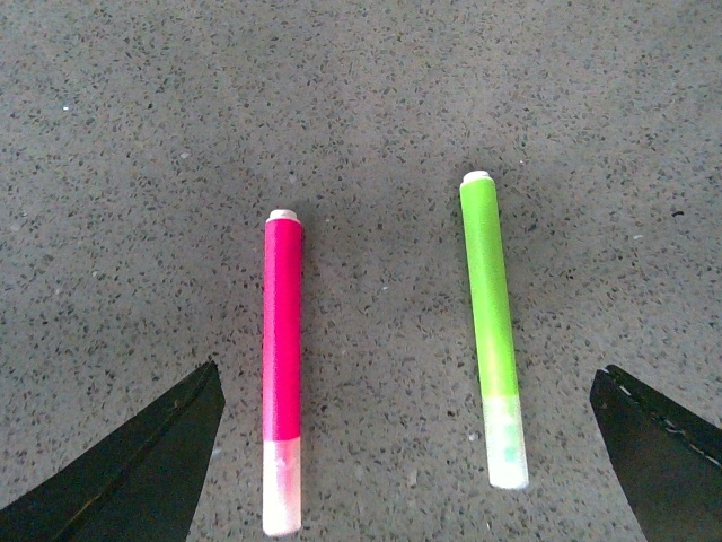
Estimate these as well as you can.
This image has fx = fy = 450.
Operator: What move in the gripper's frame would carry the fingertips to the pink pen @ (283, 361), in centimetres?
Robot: Left: 3.9 cm, down: 5.0 cm, forward: 6.3 cm.
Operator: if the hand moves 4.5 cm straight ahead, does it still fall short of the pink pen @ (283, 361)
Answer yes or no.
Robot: Yes.
